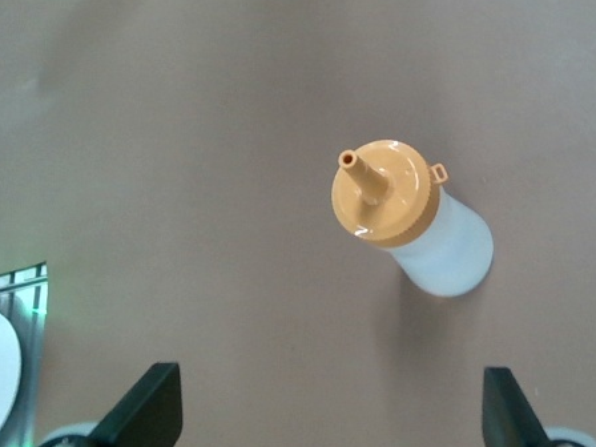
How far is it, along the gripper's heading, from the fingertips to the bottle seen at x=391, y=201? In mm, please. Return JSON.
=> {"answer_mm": 91}
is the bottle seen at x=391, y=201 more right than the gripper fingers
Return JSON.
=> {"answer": true}
